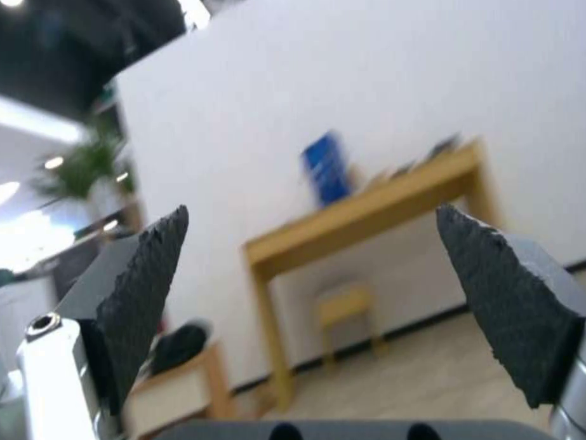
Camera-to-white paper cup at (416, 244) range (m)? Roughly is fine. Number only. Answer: Not in this picture
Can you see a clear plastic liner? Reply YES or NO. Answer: NO
Do you see a wooden desk anywhere? Reply YES or NO. Answer: YES
